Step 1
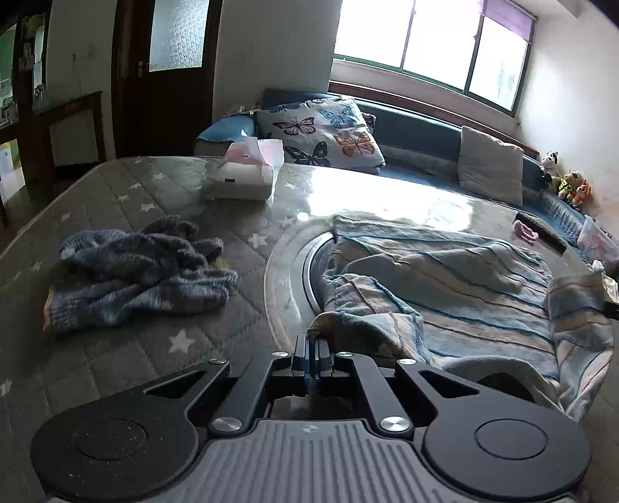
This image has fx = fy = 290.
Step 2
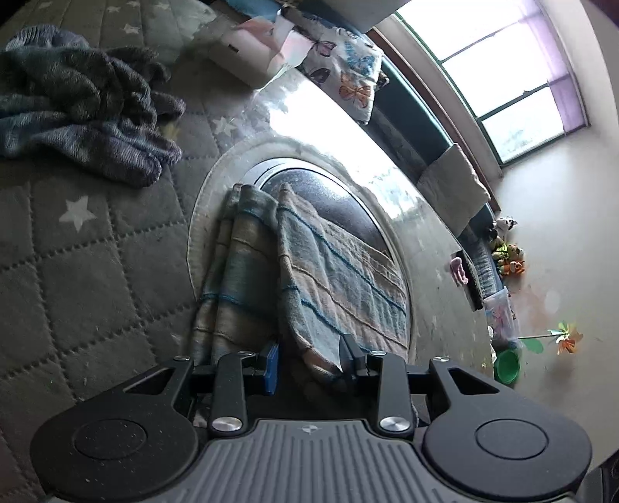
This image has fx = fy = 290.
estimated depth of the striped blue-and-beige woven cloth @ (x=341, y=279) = 23.4 cm
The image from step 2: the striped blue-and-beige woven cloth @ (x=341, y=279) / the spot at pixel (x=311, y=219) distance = 5.4 cm
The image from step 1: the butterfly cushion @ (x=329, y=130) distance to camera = 142.5 cm
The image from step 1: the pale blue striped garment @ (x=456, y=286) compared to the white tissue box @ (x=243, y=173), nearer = the pale blue striped garment
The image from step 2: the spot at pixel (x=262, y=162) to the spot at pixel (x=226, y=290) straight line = 15.6 cm
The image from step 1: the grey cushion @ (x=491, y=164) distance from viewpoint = 168.2 cm
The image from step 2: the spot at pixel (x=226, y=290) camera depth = 17.1 cm
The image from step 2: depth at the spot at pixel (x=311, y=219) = 23.0 cm
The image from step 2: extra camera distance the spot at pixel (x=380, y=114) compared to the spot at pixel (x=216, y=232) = 141.8 cm
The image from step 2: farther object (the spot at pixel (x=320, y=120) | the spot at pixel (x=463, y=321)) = the spot at pixel (x=463, y=321)
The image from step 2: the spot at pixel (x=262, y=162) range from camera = 27.0 cm
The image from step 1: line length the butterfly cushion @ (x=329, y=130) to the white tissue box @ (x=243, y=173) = 121.7 cm
